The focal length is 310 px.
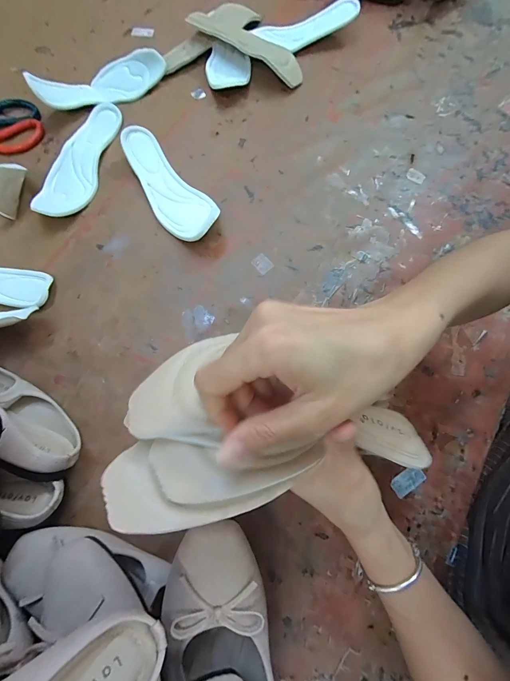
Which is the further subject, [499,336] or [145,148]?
[145,148]

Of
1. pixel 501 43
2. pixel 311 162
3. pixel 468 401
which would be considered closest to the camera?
pixel 468 401

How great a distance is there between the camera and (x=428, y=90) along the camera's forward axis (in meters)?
0.525

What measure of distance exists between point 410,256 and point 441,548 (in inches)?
13.89

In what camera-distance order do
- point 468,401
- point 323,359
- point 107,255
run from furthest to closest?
point 107,255, point 468,401, point 323,359

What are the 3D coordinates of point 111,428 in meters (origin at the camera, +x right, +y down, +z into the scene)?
(-0.168, 0.103, 0.363)

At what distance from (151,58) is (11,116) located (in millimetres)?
251

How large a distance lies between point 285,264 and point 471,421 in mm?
301

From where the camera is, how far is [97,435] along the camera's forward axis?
14.06 inches

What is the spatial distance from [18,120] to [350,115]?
0.539 meters

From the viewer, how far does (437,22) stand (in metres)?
0.574

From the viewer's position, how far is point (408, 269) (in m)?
0.423

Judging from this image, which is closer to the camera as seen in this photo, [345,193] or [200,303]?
[200,303]

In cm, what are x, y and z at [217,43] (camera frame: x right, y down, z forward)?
(-6.6, -51.8, 53.9)

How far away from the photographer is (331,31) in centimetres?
55.2

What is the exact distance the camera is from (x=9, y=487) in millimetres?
324

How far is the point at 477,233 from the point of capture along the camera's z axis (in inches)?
17.52

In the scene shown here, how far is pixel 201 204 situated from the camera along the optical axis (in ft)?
1.470

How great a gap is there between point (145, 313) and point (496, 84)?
0.706 m

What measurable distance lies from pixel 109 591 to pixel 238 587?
9.9cm

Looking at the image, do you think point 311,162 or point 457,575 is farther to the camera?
point 311,162

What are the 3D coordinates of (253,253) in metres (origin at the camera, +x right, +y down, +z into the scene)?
(-0.002, -0.121, 0.432)

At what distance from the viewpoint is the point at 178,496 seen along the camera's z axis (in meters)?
0.178
